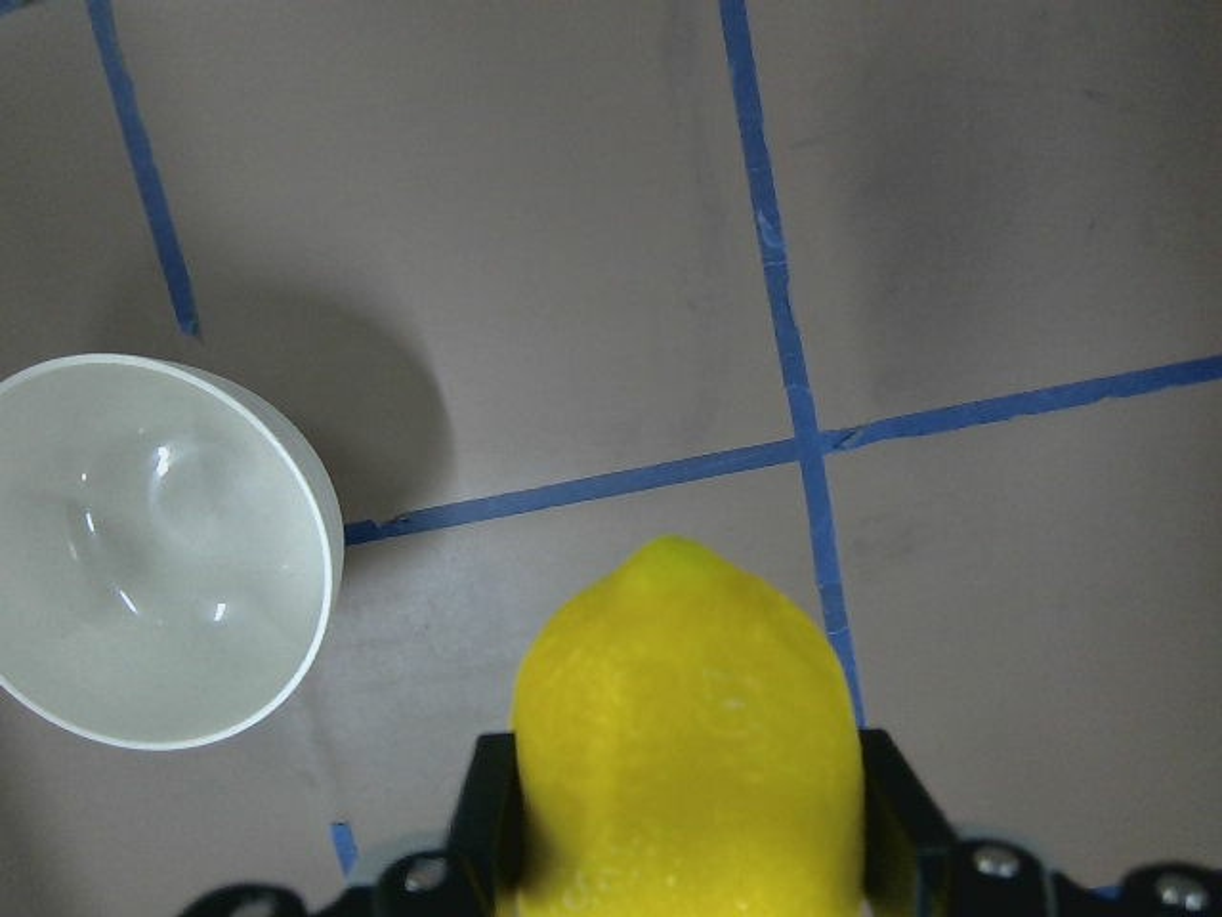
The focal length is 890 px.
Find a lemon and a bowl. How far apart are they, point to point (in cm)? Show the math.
Lemon: at (690, 749), depth ~ 13.1 cm
Bowl: at (172, 526), depth ~ 39.1 cm
Offset across the image ~ 20.6 cm
Depth offset = 39.1 - 13.1 = 26.0 cm
Straight-line distance = sqrt(offset across the image**2 + depth offset**2) = sqrt(20.6**2 + 26.0**2) = 33.2 cm
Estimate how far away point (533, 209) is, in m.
0.354
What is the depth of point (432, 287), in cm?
36.3
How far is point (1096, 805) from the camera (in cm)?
40.2
